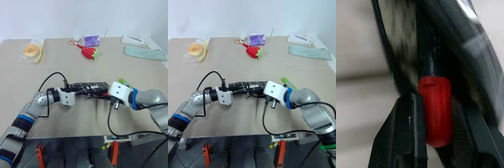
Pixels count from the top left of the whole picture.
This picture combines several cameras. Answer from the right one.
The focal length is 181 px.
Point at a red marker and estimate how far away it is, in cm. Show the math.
Location: (434, 116)
Opposite edges: (434, 76), (437, 147)
Size in pixels = √((437 - 434)² + (147 - 76)²) = 71 px
Physical size ≈ 3.3 cm
Distance = focal length · physical size / size in pixels = 181 · 3.3 / 71 = 8.4 cm
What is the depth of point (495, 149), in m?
0.061
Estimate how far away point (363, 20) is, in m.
0.138
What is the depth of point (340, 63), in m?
0.123
